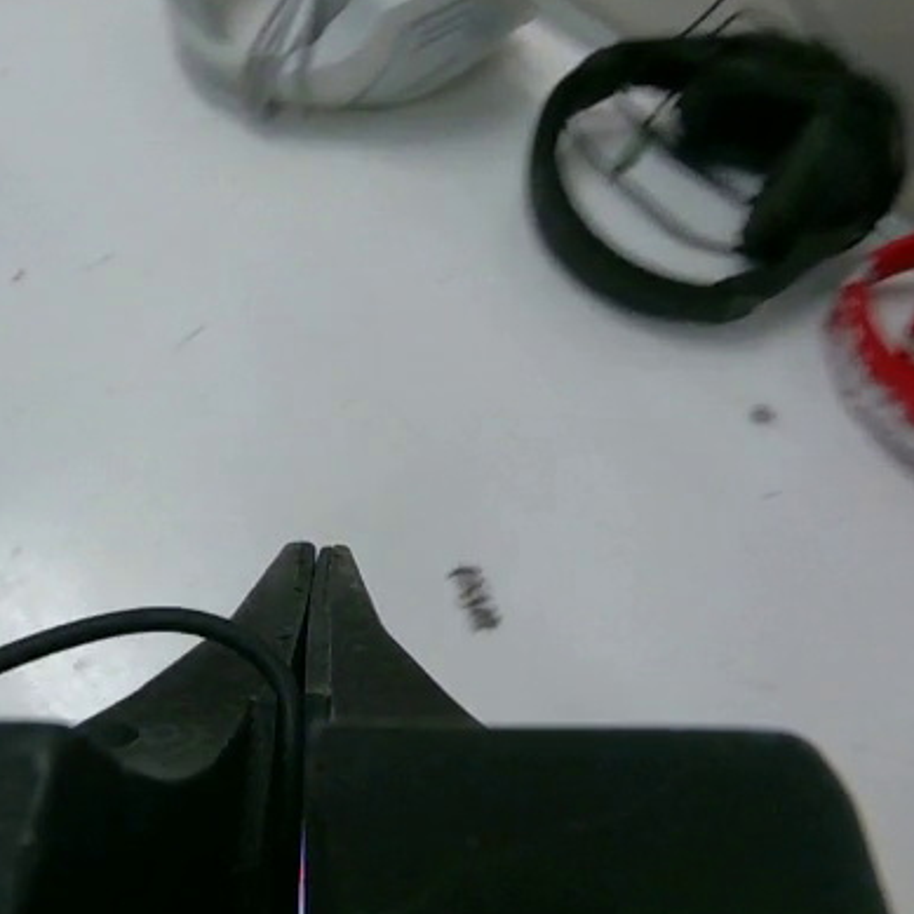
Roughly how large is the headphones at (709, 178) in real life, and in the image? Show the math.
Actual size ≈ 17.3 cm
Endpoints: (529, 178), (903, 178)
Size in the image = 903 - 529 = 374 px
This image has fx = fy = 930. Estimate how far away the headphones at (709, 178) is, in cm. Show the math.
Depth = focal length · actual size / size in the image = 930 · 17.3 / 374 = 43.0 cm
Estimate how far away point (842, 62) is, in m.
0.44
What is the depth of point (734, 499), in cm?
39.4
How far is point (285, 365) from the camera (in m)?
0.42
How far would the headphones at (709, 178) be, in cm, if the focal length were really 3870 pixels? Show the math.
Depth = focal length · actual size / size in the image = 3870 · 17.3 / 374 = 179.0 cm
